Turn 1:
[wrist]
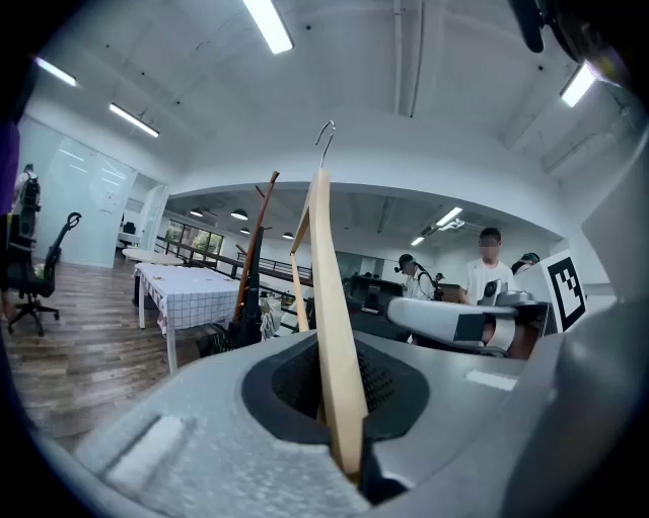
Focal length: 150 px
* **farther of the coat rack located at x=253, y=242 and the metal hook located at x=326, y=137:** the metal hook
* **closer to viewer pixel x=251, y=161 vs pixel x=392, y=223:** pixel x=251, y=161
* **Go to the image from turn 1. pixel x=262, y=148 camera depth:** 2.09 m
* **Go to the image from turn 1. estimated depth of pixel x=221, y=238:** 7.23 m
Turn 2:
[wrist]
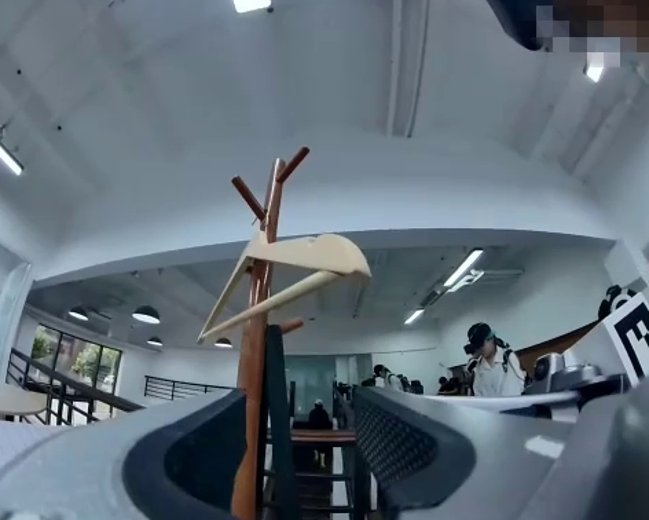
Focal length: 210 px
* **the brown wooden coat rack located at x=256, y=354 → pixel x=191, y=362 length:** 6.92 m
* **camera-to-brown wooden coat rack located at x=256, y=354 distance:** 0.22 m
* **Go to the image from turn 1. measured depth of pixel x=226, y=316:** 1.26 m
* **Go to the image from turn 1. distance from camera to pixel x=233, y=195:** 4.80 m
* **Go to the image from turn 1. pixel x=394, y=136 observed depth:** 1.56 m
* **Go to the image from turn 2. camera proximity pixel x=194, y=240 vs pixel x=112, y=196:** pixel x=194, y=240
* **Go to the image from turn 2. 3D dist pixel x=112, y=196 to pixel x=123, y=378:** 6.01 m
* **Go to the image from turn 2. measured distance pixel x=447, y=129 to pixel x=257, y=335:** 2.81 m
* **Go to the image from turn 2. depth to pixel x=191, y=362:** 5.06 m
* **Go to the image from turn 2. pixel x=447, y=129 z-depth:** 2.05 m
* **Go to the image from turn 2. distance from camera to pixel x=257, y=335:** 0.24 m
